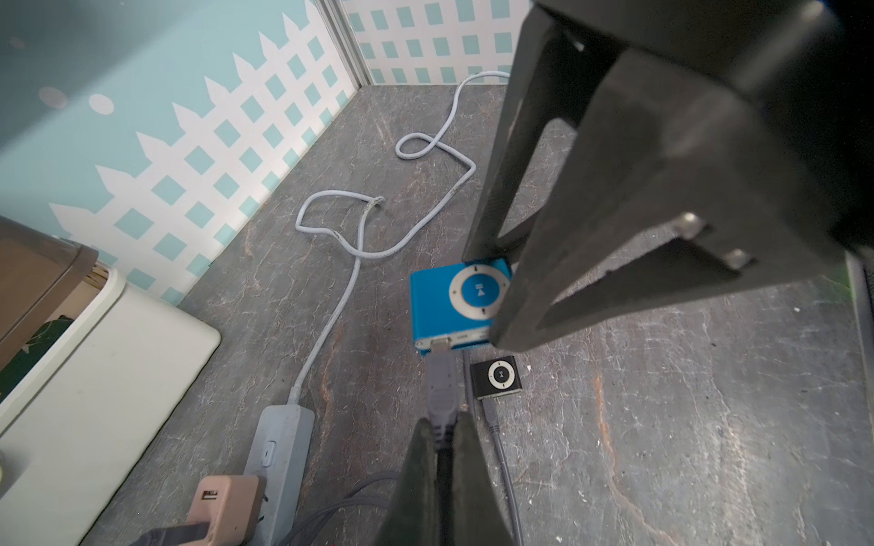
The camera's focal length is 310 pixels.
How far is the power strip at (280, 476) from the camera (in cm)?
26.7
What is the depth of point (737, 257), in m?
0.07
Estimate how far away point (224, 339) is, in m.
0.39
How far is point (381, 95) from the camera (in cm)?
61.6
